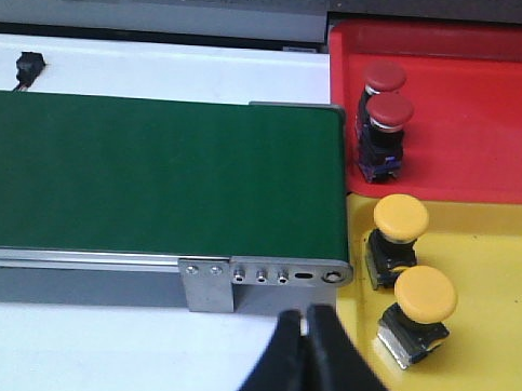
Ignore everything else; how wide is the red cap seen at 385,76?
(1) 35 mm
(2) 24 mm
(1) 35 mm
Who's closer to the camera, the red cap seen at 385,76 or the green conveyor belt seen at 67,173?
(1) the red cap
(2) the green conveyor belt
(2) the green conveyor belt
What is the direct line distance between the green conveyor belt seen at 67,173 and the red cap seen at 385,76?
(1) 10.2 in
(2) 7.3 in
(1) 10.2 in
